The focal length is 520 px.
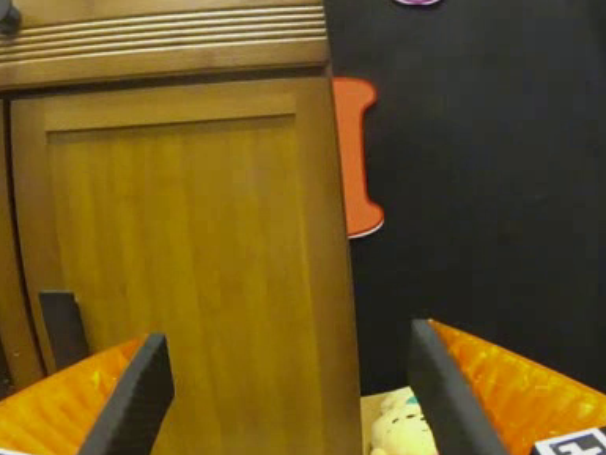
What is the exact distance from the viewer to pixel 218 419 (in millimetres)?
447

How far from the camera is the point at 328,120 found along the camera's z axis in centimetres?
41.4

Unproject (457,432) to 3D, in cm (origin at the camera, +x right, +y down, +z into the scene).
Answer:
(3.6, 5.6, 10.6)

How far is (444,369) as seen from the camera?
0.128m

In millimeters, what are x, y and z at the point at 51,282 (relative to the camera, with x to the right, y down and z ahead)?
(-216, 65, 403)

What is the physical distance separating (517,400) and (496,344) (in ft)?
3.329

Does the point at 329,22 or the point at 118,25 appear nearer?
the point at 118,25

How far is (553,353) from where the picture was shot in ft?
3.354

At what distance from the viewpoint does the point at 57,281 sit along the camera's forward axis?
1.324 feet

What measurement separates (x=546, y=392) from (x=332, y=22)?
35.40 inches

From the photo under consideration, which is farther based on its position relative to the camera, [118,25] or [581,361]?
[581,361]

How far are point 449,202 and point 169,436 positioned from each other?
715mm

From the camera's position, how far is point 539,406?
10.4cm

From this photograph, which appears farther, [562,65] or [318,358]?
[562,65]

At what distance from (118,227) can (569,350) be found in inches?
40.64

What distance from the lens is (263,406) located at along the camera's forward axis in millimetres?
450

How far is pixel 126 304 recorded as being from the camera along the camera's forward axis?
1.362 ft

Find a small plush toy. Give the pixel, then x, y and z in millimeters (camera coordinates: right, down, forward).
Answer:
(400, 436), at (152, 380, 724)
